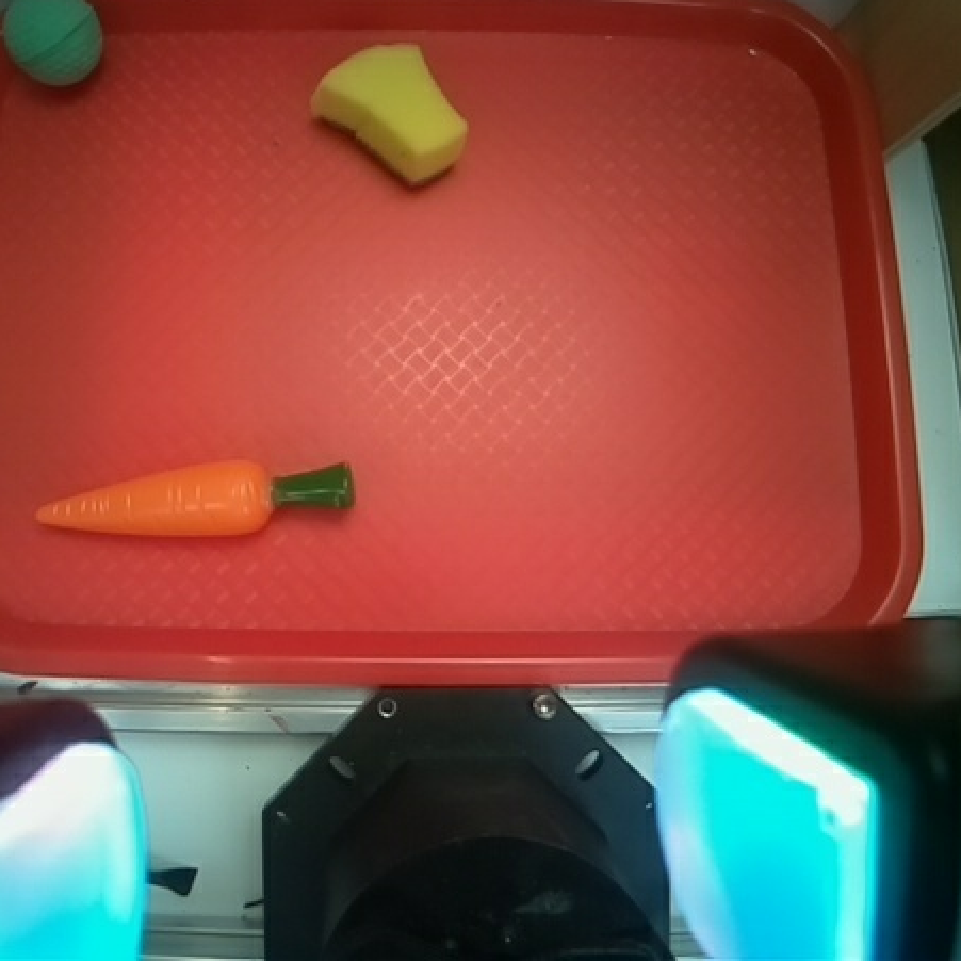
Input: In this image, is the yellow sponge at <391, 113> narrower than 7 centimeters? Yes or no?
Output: yes
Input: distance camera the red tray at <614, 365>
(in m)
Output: around 0.285 meters
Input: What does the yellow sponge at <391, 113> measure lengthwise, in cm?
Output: around 6.2 centimeters
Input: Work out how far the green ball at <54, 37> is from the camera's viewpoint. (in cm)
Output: around 27.2 centimeters
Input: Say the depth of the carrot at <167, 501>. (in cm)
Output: around 25.8 centimeters
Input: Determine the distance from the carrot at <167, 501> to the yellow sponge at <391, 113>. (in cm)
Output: around 17.2 centimeters
